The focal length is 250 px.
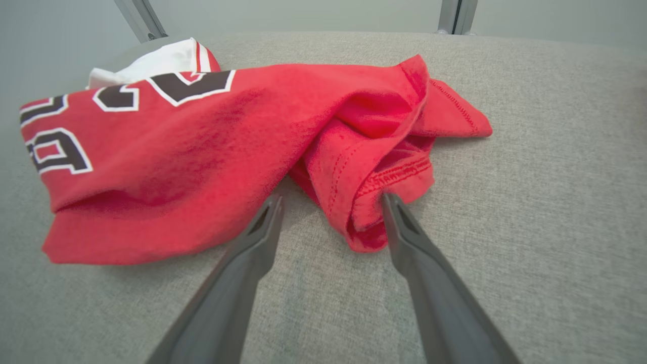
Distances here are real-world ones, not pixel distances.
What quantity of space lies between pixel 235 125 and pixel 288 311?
0.099m

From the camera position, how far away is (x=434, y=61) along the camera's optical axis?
0.814 ft

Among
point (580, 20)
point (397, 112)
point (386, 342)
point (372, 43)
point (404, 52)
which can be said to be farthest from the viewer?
point (580, 20)

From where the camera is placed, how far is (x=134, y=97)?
140 millimetres

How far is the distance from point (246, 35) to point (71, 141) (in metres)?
0.331

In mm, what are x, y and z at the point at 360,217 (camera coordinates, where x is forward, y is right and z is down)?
(110, 17, 16)

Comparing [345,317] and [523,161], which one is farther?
[523,161]

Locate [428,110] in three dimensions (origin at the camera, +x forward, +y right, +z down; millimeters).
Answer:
(158, 68, -44)

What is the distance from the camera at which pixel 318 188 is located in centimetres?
12.5

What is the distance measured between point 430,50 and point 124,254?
0.321 metres

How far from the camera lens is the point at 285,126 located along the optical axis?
0.124m

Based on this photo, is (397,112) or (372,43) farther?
(372,43)

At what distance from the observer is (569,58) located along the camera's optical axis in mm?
231

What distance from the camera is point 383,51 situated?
0.910 feet

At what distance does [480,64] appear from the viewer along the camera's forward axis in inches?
9.28

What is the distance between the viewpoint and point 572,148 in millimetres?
157

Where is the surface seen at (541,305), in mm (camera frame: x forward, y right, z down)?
(109, 100, 57)

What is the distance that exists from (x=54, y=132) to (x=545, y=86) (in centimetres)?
34.7

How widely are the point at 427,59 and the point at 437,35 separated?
0.277 feet

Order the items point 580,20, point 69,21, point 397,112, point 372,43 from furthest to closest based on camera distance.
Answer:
point 69,21 → point 580,20 → point 372,43 → point 397,112

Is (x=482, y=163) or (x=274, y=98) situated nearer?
(x=274, y=98)

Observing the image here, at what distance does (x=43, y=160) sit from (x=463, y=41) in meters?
0.383

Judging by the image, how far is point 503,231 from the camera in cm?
13.1
